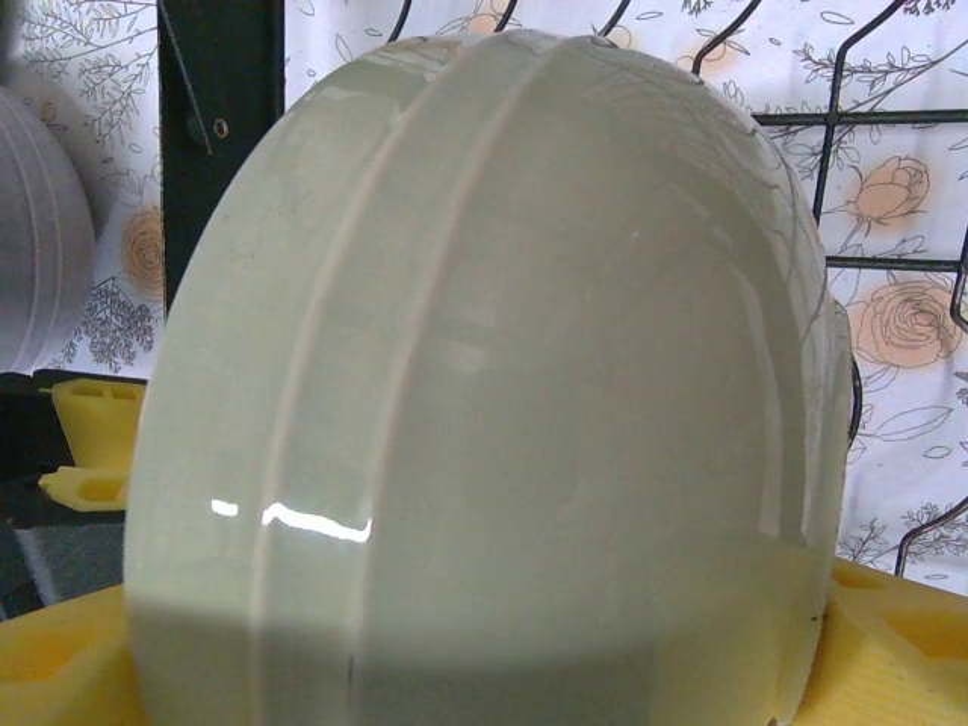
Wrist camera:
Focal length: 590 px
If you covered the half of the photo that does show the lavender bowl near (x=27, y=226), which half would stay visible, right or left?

Right

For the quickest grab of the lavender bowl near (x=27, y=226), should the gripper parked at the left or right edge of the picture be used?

Left

